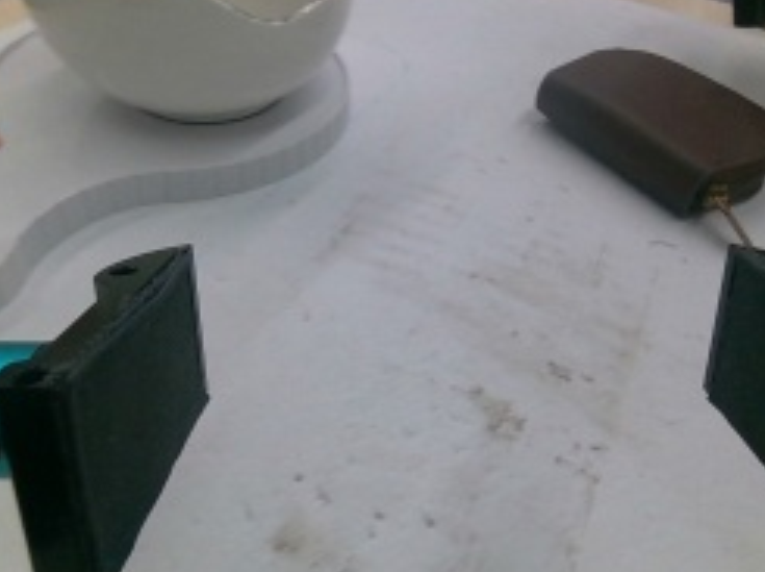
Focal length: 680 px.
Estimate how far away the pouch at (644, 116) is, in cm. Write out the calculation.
Real size ≈ 11.0 cm
Opposite edges: (561, 66), (759, 185)
Size in the image = √((759 − 561)² + (185 − 66)²) = 231 px
Distance from the camera = focal length × real size ÷ size in the image = 680 × 11.0 ÷ 231 = 32.4 cm
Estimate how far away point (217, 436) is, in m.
0.199
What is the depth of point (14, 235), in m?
0.230
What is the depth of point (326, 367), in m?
0.222
